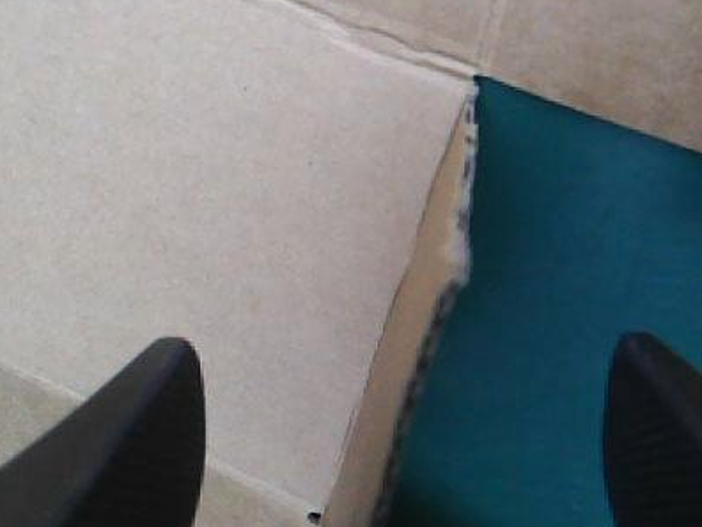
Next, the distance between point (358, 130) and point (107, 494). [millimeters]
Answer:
My estimate is 93 mm.
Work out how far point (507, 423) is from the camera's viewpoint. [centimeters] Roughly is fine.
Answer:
It's 19 cm away.
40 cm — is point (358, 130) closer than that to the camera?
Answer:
yes
